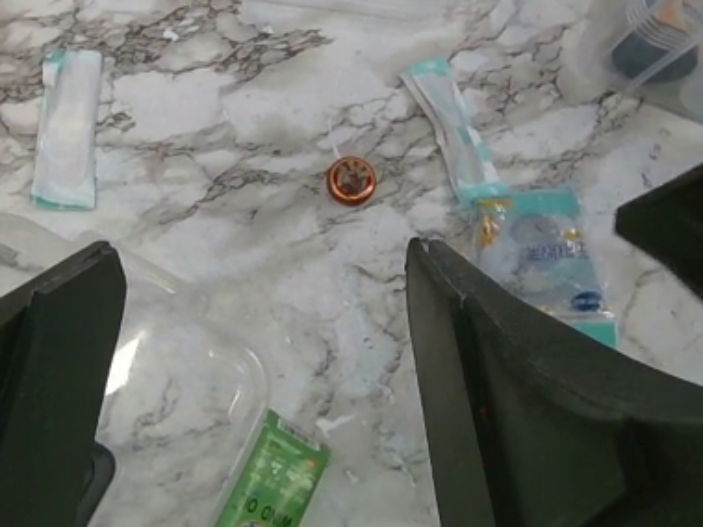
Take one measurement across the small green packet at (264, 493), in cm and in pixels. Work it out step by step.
Real size ≈ 3.3 cm
Opposite edges: (237, 481), (306, 514)
Size in the image = √((306 − 237)² + (514 − 481)²) = 76 px
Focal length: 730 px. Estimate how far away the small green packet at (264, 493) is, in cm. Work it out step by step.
Depth = focal length × real size / size in the image = 730 × 3.3 / 76 = 31.7 cm
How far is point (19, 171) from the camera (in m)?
0.368
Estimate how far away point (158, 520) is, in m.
0.323
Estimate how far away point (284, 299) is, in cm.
36.5
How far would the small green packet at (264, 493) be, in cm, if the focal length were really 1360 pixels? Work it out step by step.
Depth = focal length × real size / size in the image = 1360 × 3.3 / 76 = 59.1 cm
